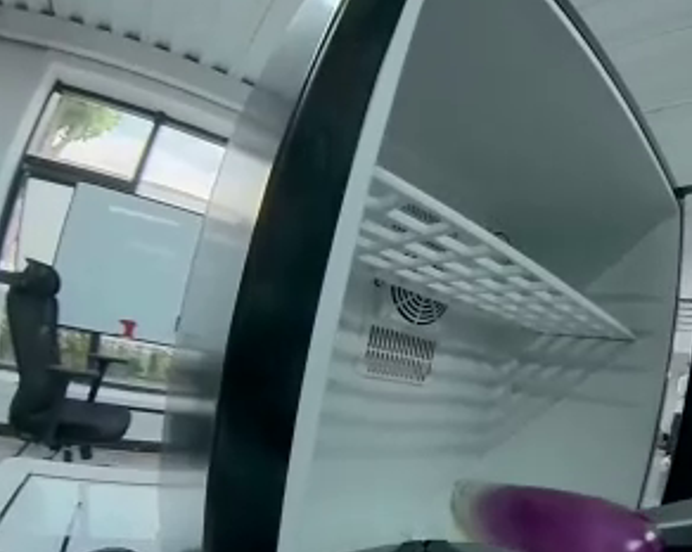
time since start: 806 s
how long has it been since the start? 806 seconds
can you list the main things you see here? open cabinet with a rack, purple object, office chair, whiteboard, window
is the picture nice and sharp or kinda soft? it's kinda soft and a bit blurry, especially up close near the bottom.
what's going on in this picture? a tilted view into an open, fridge-like cabinet with a white rack and a purple eggplant-like thing at the bottom, with an office chair and a board by a window in the background.
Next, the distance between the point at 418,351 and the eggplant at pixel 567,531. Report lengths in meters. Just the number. 0.267
